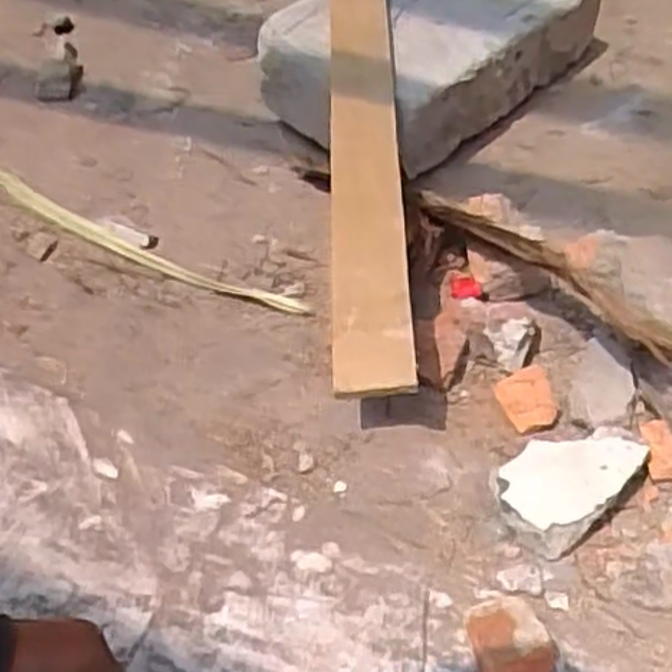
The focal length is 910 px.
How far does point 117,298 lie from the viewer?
0.81 m

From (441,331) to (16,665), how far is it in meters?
0.39

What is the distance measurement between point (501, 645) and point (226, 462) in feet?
0.78

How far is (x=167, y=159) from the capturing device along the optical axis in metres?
0.94

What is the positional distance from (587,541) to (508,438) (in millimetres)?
107

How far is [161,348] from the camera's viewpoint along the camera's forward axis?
2.357ft

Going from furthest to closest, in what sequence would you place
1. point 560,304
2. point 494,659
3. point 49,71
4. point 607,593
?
point 49,71
point 560,304
point 607,593
point 494,659

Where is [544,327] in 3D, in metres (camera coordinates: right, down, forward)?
(0.178, -0.007, 0.758)

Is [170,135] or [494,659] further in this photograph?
[170,135]

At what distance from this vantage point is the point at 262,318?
30.96 inches

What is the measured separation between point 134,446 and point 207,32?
23.94 inches

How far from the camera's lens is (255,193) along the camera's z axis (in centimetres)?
90.6

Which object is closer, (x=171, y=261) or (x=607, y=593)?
(x=607, y=593)

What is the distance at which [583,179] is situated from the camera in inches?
34.59

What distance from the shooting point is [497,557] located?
581 millimetres

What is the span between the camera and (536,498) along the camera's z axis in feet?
1.88

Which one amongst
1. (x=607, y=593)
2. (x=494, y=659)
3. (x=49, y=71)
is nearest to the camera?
(x=494, y=659)

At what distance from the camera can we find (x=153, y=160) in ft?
3.08

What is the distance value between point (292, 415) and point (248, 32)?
59.8cm

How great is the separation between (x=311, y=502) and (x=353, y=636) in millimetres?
99

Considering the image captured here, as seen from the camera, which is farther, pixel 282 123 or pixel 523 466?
pixel 282 123

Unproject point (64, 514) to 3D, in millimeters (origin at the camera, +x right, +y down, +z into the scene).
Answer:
(-183, 121, 632)

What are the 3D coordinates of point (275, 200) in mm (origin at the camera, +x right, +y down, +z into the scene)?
(-58, -133, 897)
